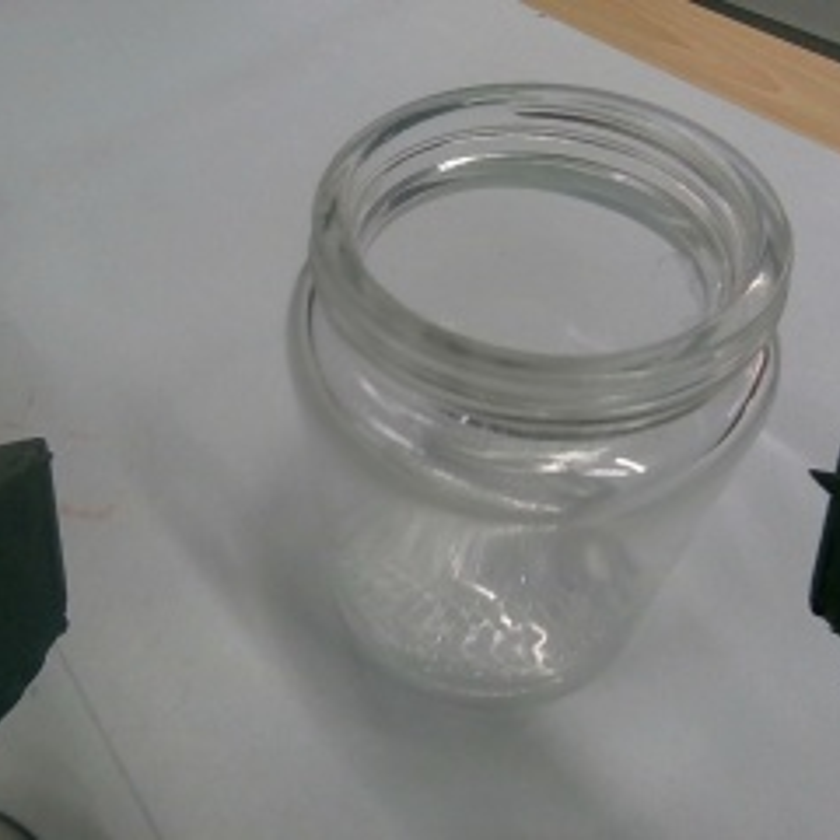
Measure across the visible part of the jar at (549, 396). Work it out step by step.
Real size ~ 12.8 cm
Edge pixels: (295, 368), (762, 420)
Apparent size = sqrt((762 - 295)**2 + (420 - 368)**2) = 470 px
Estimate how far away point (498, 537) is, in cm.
18.5
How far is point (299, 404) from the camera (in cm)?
21.3
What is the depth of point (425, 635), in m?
0.172
